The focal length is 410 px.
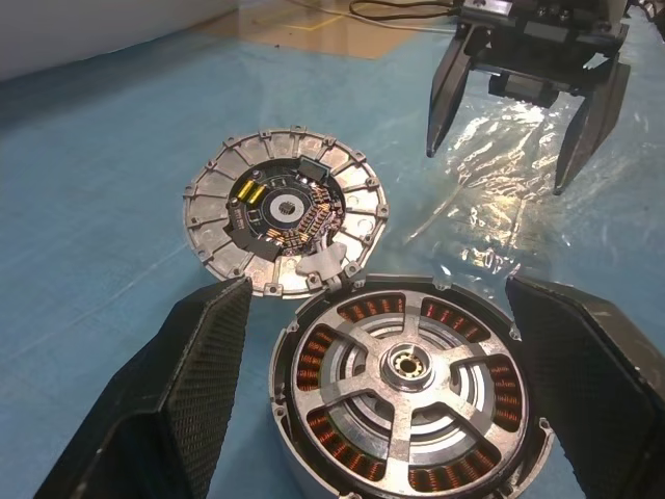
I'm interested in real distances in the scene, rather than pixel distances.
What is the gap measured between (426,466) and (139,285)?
178mm

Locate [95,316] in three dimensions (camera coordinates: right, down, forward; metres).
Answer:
(-0.124, 0.033, 0.209)

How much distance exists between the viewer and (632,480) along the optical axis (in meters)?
0.062

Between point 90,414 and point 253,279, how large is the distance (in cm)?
10.8

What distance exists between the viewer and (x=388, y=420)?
127 millimetres

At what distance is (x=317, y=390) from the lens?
13.3 centimetres

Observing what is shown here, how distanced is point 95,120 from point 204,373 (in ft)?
1.404

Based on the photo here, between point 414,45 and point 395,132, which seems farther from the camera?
point 414,45

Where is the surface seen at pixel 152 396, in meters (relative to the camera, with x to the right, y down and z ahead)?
(-0.028, 0.022, 0.062)

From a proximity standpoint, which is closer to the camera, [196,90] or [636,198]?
[636,198]

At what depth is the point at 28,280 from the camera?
23.2 cm

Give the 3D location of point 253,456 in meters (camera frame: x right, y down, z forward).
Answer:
(-0.031, 0.078, 0.153)

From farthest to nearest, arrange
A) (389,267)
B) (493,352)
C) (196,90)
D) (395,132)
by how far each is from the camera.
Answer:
(196,90)
(395,132)
(389,267)
(493,352)

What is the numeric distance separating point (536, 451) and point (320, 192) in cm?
13.1

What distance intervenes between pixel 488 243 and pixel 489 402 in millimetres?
133

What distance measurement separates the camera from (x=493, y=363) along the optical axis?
14.0 centimetres

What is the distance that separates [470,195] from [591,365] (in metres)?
0.226

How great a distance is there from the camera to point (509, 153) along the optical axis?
32.7 centimetres

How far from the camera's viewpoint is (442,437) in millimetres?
124

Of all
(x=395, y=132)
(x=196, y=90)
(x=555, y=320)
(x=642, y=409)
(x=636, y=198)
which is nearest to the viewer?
(x=642, y=409)

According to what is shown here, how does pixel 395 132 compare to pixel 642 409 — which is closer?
pixel 642 409

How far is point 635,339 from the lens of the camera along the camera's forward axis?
0.221 feet

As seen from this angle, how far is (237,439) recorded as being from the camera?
0.158 m
